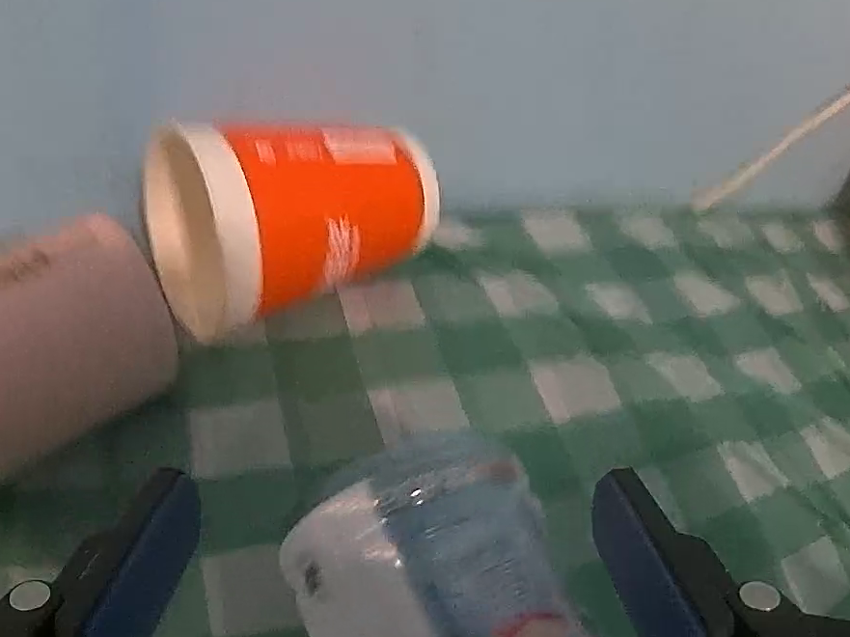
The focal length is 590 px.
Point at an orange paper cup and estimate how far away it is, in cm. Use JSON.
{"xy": [260, 217], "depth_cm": 20.1}
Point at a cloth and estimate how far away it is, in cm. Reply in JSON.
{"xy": [722, 352], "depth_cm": 27.4}
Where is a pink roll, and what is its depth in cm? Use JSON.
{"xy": [30, 344], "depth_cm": 15.6}
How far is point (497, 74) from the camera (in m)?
0.28
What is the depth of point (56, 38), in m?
0.21
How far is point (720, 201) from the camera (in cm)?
37.1
